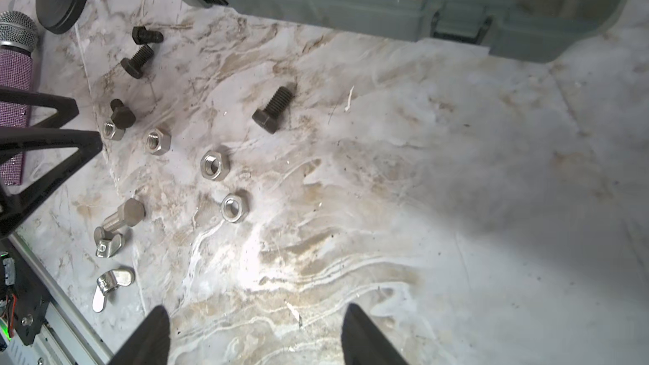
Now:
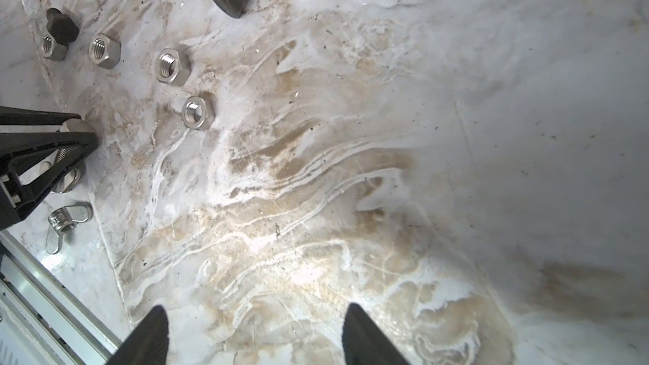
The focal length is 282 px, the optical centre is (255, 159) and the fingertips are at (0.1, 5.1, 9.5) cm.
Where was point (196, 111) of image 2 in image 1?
[234, 206]
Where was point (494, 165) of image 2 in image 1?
[489, 294]
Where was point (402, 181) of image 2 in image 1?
[410, 295]
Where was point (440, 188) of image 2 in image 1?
[443, 307]
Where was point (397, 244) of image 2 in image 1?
[406, 351]
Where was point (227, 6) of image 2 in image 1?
[264, 127]
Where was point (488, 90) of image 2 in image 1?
[482, 229]
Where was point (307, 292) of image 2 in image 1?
out of view
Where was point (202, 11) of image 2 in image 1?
[242, 121]
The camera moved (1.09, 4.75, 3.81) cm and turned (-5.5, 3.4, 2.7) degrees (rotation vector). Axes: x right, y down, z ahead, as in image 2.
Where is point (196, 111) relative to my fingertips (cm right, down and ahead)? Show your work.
Same point in image 1: (234, 206)
Lens distortion: small, but non-square pixels can throw off triangulation
Depth ≈ 21.0 cm
Right of the camera ≈ -4.4 cm
Down from the camera ≈ -3.3 cm
Offset = (right, down, depth) − fingertips = (-4.4, -3.3, 21.0) − (0.1, 5.1, 9.5) = (-4.5, -8.4, 11.5) cm
Between the fingers? no
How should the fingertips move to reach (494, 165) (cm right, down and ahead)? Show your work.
Same point in image 1: (489, 294)
Lens distortion: small, but non-square pixels can throw off triangulation
Depth ≈ 13.7 cm
Right of the camera = (x − centre x) × depth / focal length = (494 − 255) × 13.7 / 282 = 11.6 cm
Down from the camera = (y − centre y) × depth / focal length = (165 − 159) × 13.7 / 282 = 0.3 cm
Offset = (right, down, depth) − fingertips = (11.6, 0.3, 13.7) − (0.1, 5.1, 9.5) = (11.5, -4.8, 4.2) cm
Between the fingers? no
